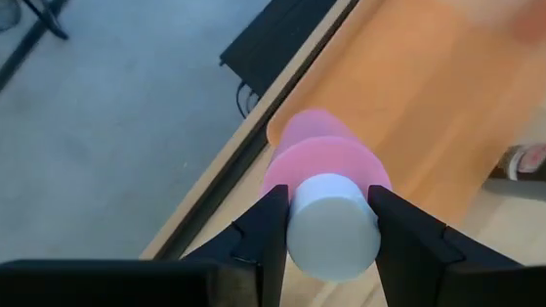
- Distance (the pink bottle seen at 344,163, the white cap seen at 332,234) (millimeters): 31
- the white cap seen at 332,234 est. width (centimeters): 2.5
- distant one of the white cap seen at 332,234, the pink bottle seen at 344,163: pink bottle
